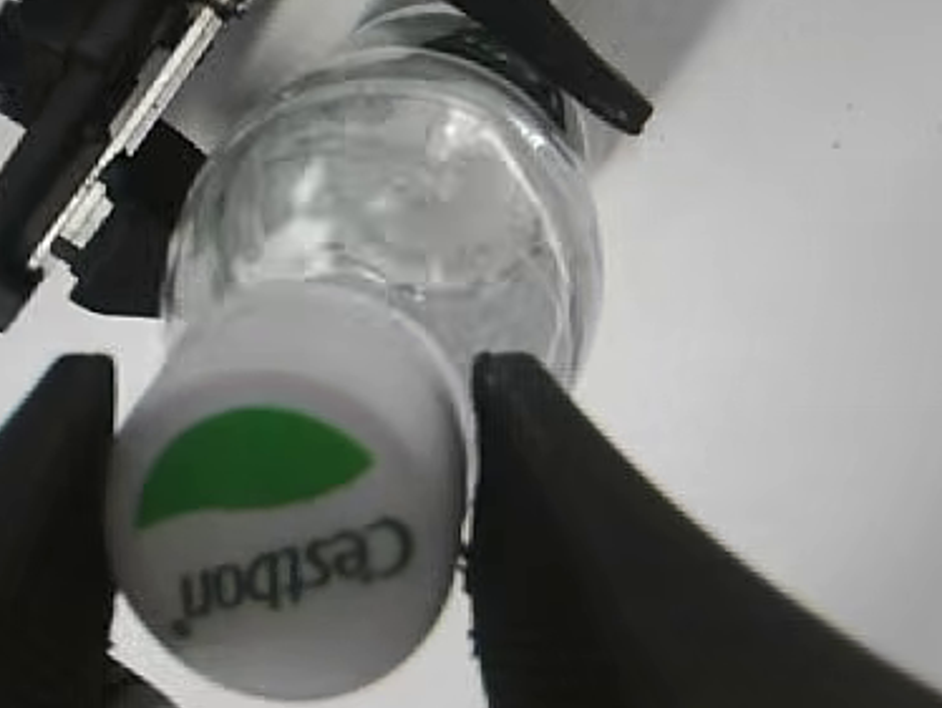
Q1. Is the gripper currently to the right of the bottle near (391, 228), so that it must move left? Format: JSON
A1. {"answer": false}

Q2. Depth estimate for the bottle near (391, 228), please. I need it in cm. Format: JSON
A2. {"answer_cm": 14.0}

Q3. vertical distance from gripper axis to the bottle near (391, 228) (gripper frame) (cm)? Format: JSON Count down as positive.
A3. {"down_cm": -1.2}

